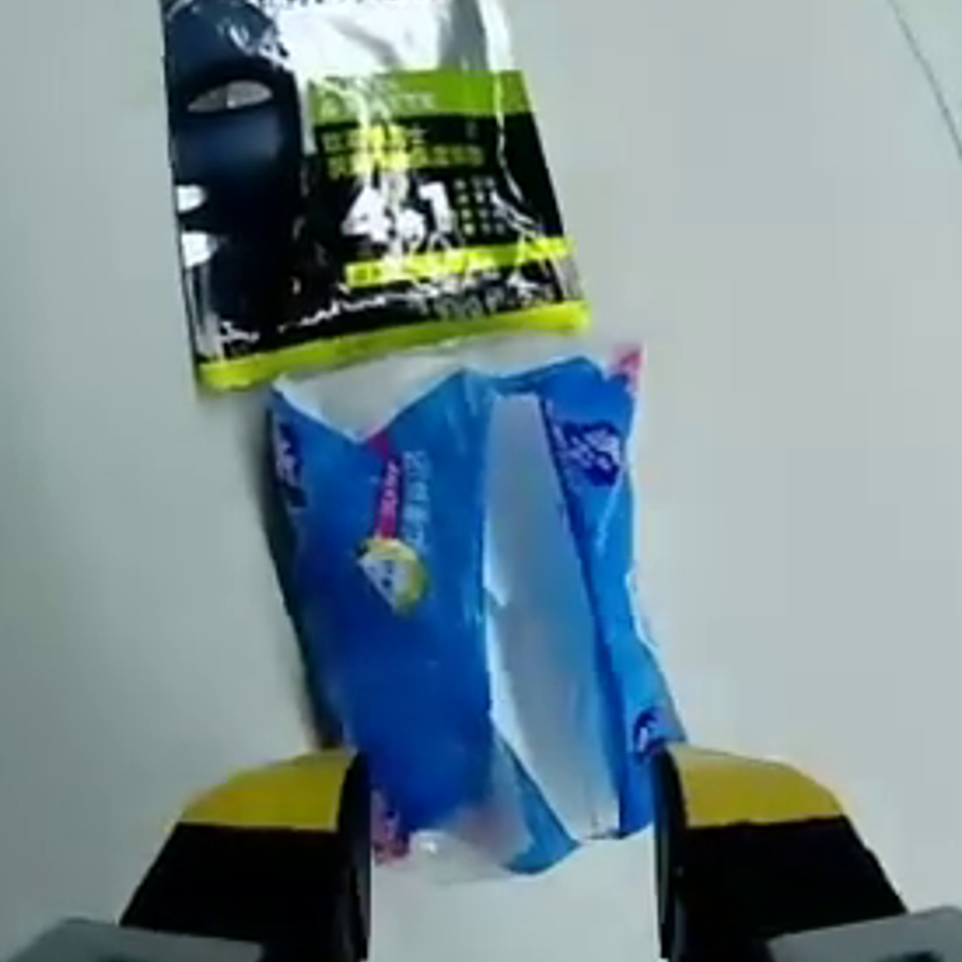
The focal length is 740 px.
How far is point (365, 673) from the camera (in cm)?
16.4
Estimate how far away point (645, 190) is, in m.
0.26
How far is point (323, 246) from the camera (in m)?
0.21
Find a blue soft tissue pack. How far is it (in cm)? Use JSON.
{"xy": [456, 508], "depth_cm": 16.1}
